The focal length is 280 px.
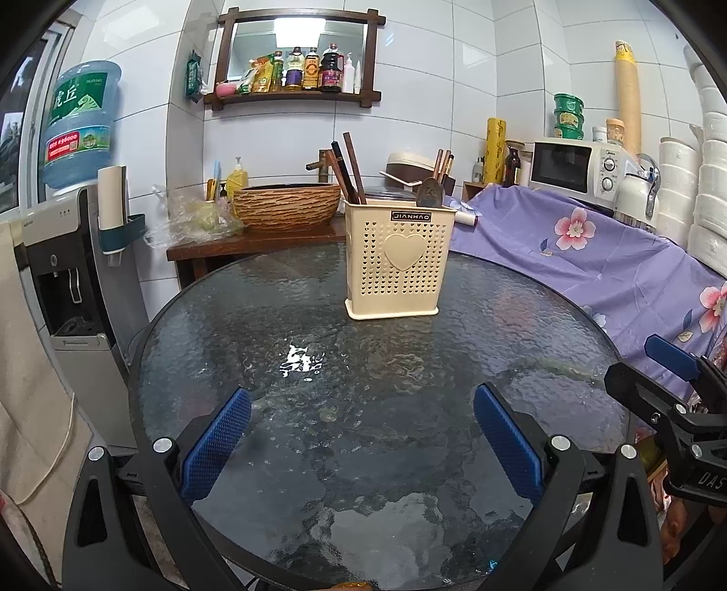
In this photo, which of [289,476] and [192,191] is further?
[192,191]

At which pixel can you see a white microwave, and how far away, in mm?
(575, 166), 721 mm

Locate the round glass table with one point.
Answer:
(255, 318)

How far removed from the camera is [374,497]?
6.37 inches

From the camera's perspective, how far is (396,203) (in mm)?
379

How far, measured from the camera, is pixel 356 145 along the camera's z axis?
43.96 inches

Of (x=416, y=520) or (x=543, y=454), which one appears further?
(x=416, y=520)

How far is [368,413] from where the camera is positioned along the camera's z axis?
0.237 m

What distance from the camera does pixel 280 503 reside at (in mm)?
151

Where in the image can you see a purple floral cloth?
(605, 264)

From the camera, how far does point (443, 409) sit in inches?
9.48

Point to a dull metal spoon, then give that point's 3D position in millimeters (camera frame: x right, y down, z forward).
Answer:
(430, 193), at (93, -153, 353)

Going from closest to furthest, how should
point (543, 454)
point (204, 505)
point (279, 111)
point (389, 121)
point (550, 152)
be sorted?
point (543, 454) < point (204, 505) < point (550, 152) < point (279, 111) < point (389, 121)

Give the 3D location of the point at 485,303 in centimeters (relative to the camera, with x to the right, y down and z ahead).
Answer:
(21.2, -0.3, 45.1)

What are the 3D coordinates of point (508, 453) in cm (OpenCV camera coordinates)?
(5.0, 5.0, 7.6)

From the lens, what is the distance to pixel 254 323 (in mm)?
363

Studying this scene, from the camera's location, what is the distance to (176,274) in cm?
78.9

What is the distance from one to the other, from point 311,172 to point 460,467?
1.224 metres

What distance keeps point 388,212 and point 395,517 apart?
1.004 feet

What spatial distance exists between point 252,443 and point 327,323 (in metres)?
0.202

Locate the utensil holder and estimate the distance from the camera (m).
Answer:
(398,260), 0.352 m

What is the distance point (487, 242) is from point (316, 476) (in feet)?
2.791
